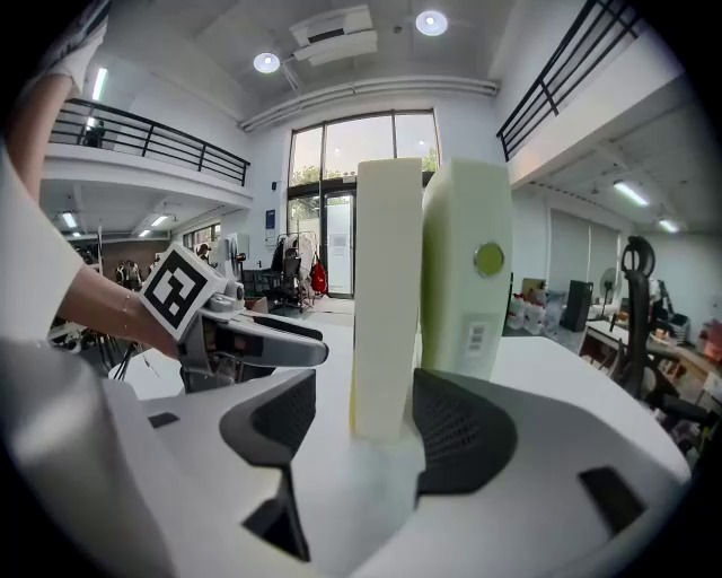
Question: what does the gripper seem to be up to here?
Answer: it looks like someone is using it to handle the pale upright box-like objects on the table.

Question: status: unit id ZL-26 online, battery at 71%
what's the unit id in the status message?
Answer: the unit id is ZL-26.

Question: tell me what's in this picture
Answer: it's a fisheye view past two black gripper fingers at pale upright box-like objects on a white table, with a hand-held gripper on the left and a big, bright two-level workspace behind.

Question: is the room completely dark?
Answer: no, the lights are on and daylight is coming in through the windows.

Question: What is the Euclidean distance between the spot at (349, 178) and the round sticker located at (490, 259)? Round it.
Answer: about 13 feet

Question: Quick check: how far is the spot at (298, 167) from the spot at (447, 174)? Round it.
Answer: about 15 feet

